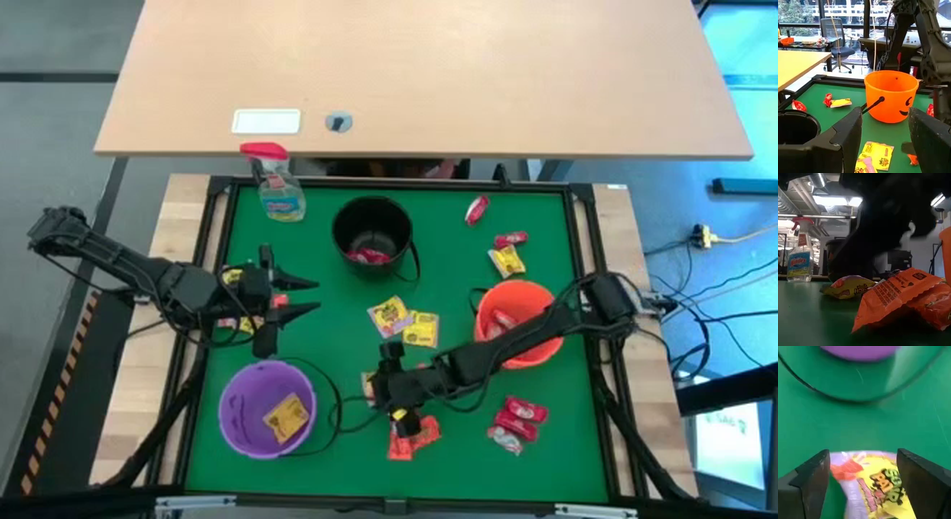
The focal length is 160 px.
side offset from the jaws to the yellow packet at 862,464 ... right 3 millimetres
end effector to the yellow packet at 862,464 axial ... 20 millimetres
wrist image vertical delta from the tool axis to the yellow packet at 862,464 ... down 17 millimetres
